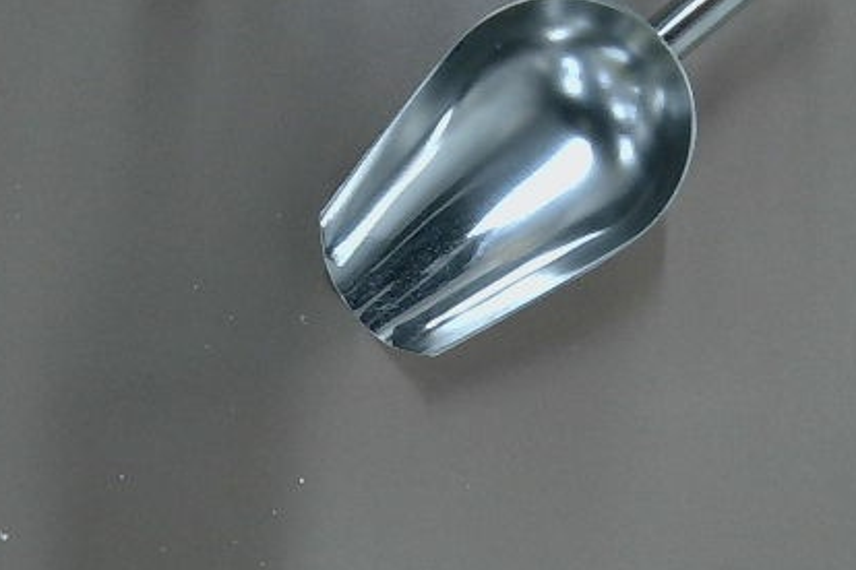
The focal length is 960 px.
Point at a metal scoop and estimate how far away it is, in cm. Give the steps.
Location: (538, 151)
Opposite edges: (527, 1), (688, 161)
Span in pixels = sqrt((688 - 527)**2 + (161 - 1)**2) = 227 px
True span ~ 8.0 cm
Depth = focal length * true span / span in pixels = 960 * 8.0 / 227 = 33.8 cm
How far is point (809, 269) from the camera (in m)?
0.371
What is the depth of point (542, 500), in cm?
36.7
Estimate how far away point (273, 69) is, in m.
0.382
